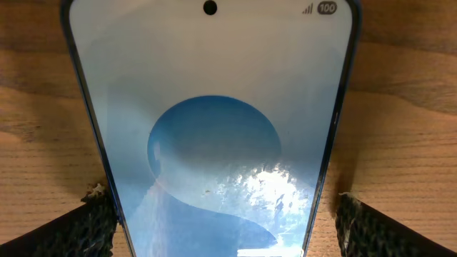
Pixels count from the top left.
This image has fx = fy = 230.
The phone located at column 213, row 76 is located 2.3 inches from the end effector's fingertips.
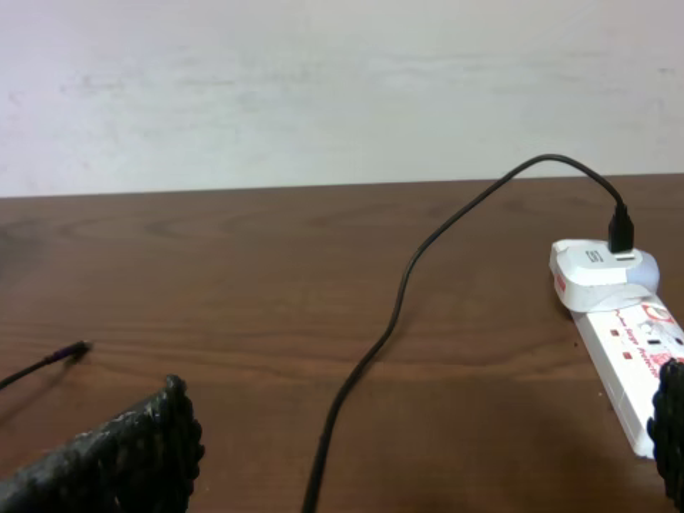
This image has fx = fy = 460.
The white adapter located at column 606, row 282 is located 10.3 inches from the end effector's fingertips.
